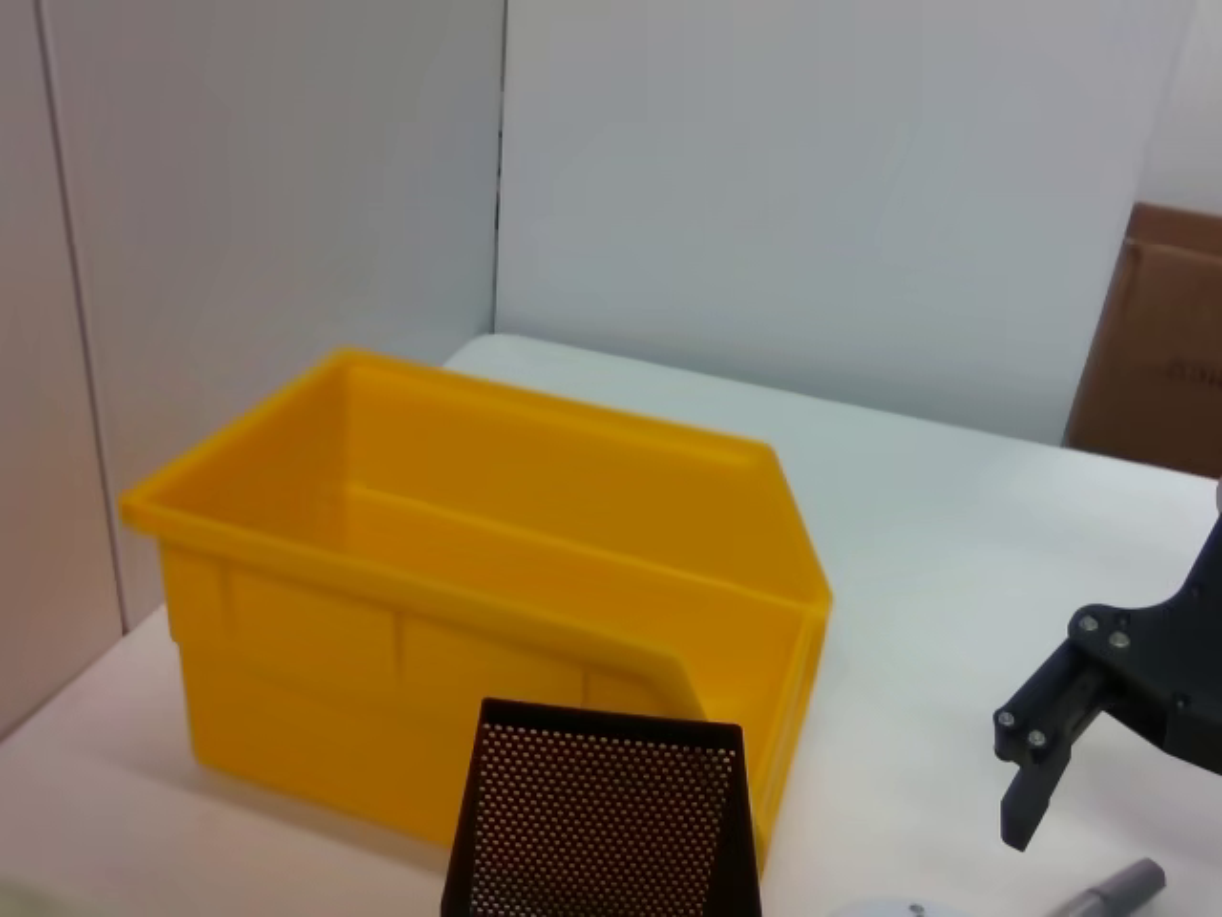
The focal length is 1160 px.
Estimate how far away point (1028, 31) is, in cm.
68.1
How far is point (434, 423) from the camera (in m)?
0.471
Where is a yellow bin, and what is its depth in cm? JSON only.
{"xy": [409, 543], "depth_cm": 49.5}
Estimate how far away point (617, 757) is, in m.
0.320
